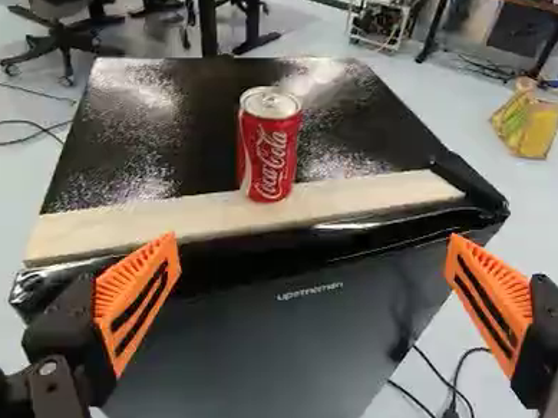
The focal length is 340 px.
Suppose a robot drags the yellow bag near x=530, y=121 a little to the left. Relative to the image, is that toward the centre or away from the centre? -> toward the centre
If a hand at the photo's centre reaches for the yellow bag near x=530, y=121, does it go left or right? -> right
